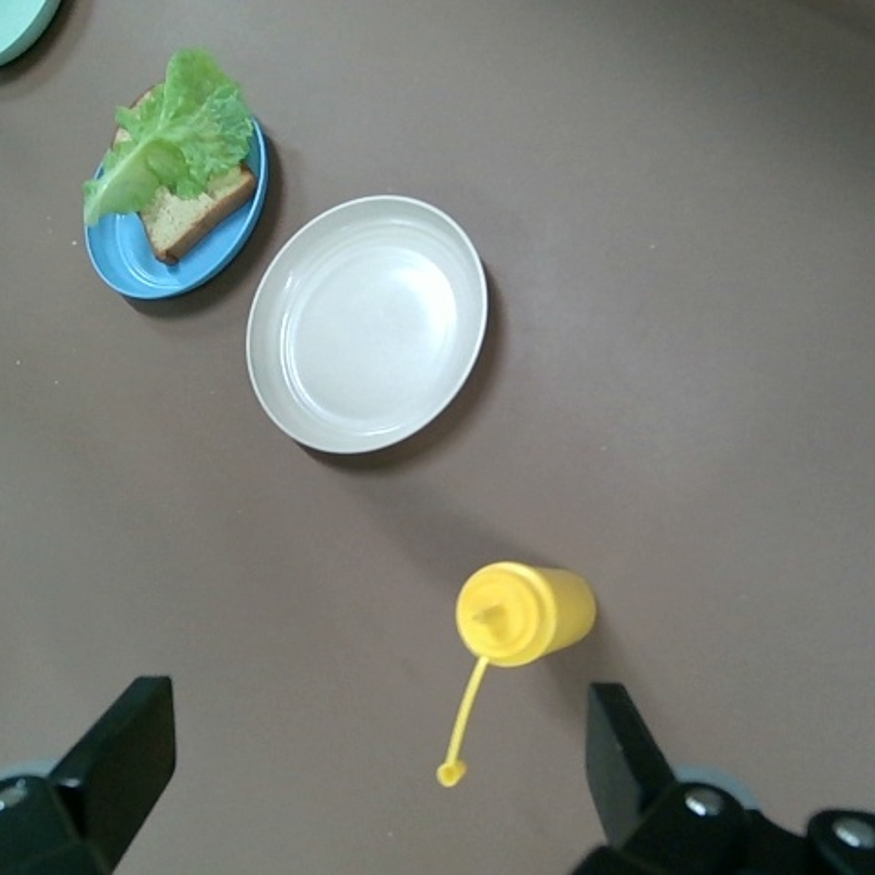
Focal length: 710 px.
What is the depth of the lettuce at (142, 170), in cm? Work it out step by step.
Real size ≈ 16.9 cm
Opposite edges: (89, 223), (234, 82)
Apparent size = √((234 - 89)² + (223 - 82)²) = 202 px
Distance from the camera = focal length × real size / apparent size = 710 × 16.9 / 202 = 59.4 cm
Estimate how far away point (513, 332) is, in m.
0.500
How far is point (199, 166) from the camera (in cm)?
58.6
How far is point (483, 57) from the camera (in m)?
0.553
